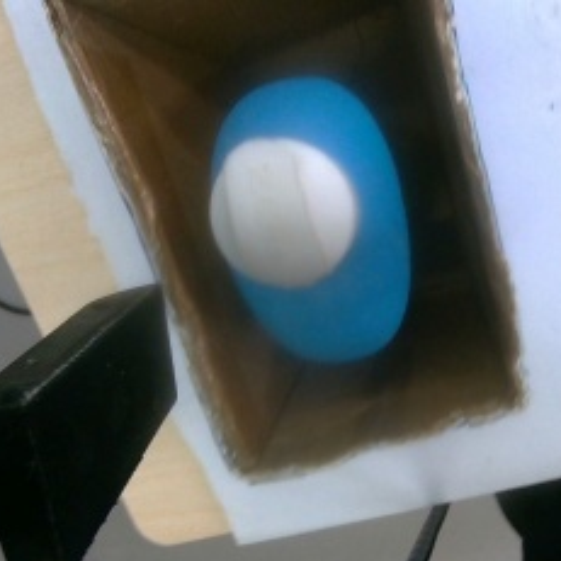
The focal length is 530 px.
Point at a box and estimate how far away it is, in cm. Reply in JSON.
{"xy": [166, 59], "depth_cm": 19.2}
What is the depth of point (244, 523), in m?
0.371
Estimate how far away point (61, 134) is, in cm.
32.1
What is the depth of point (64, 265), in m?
0.352
